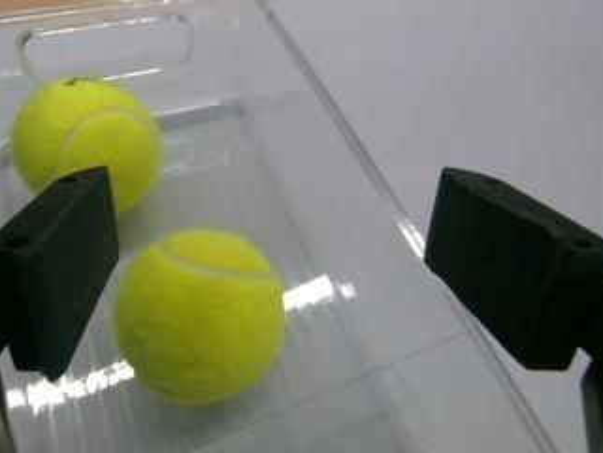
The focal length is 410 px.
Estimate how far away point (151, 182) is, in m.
0.201
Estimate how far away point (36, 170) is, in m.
0.178
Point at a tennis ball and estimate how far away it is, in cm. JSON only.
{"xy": [198, 310], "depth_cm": 14.7}
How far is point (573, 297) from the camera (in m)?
0.071
